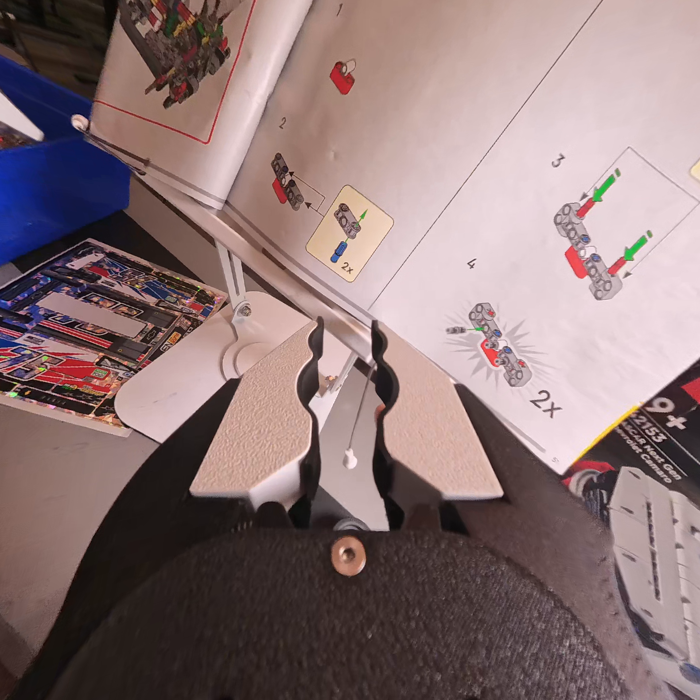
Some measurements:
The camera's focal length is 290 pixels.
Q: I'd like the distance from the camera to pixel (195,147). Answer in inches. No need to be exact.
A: roughly 6 in
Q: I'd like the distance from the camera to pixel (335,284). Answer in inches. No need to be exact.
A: roughly 6 in
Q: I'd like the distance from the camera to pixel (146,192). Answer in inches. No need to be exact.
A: roughly 17 in
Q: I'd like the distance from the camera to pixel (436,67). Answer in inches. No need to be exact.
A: roughly 5 in
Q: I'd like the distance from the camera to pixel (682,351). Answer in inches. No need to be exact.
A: roughly 6 in
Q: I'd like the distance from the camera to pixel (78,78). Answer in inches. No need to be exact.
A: roughly 89 in
